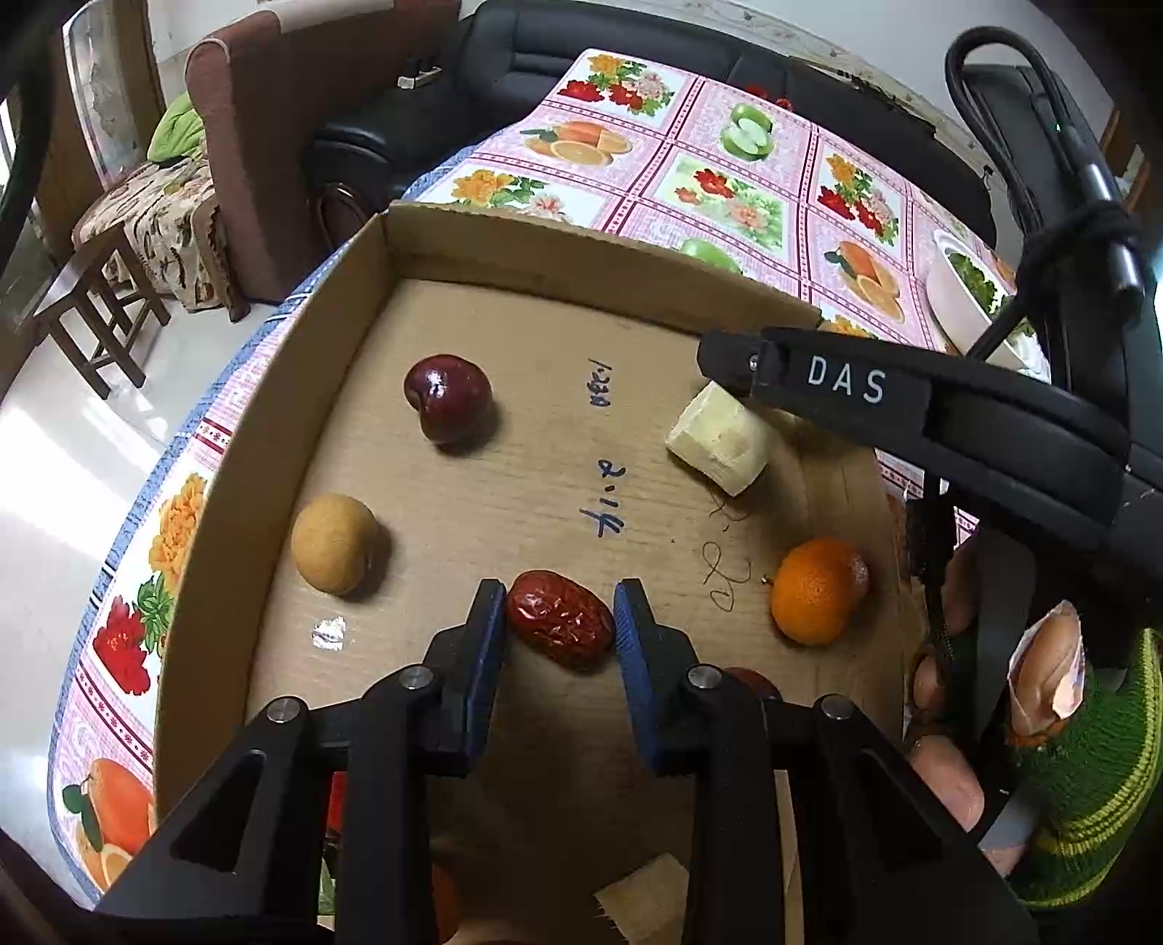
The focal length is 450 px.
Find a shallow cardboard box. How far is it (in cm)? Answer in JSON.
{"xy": [466, 240], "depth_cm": 16.7}
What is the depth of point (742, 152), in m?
0.29
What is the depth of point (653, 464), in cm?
15.9
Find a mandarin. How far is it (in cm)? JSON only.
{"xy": [816, 591], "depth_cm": 11.8}
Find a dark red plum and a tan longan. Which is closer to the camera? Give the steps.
Dark red plum: at (449, 398), depth ≈ 13.4 cm
Tan longan: at (335, 544), depth ≈ 10.9 cm
Depths: 10.9 < 13.4
Answer: tan longan
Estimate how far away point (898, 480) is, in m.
0.18
